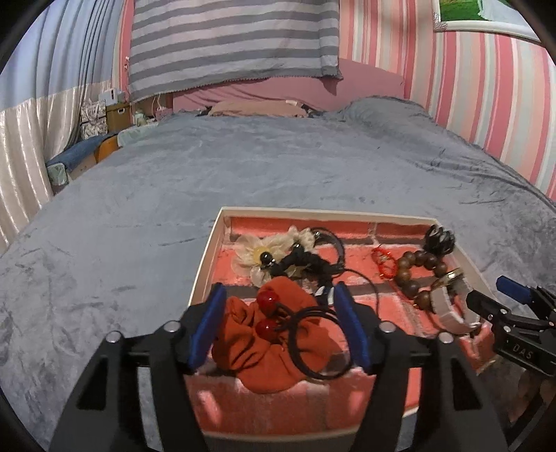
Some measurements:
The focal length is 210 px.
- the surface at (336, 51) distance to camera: 1133 millimetres.
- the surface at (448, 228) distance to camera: 322 millimetres.
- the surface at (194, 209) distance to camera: 319 millimetres.
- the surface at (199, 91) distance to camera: 1341 millimetres.
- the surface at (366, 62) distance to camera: 1364 millimetres.
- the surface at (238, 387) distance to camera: 123 millimetres.
